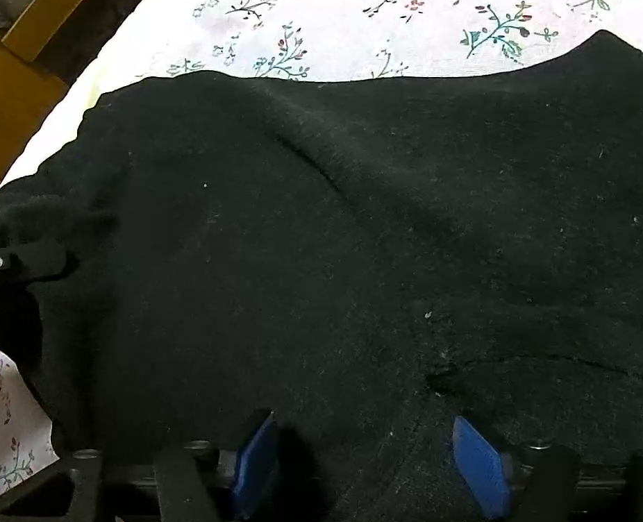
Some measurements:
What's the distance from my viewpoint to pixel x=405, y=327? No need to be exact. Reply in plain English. Pixel x=405, y=327 has a depth from the camera of 14 cm.
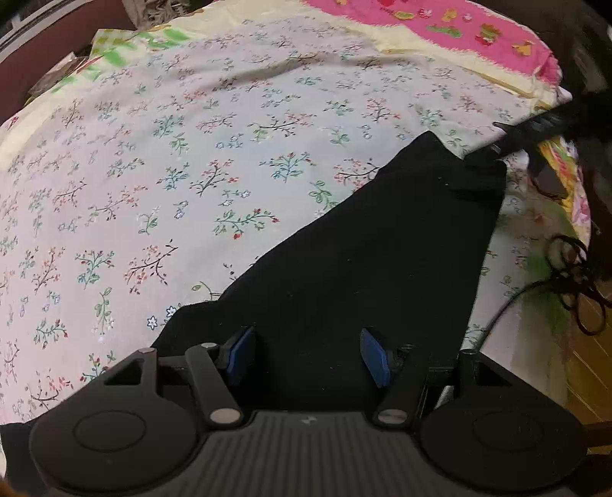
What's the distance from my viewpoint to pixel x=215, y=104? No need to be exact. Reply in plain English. Pixel x=215, y=104 has a depth from the camera of 33 cm.
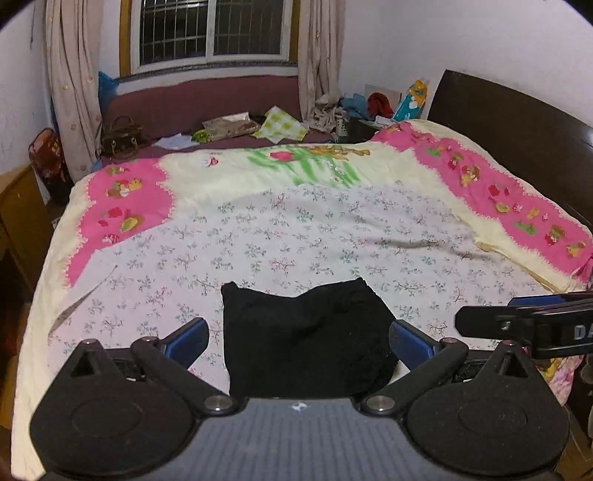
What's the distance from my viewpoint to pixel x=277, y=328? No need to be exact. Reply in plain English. Pixel x=277, y=328 has a depth from the camera of 39 cm.
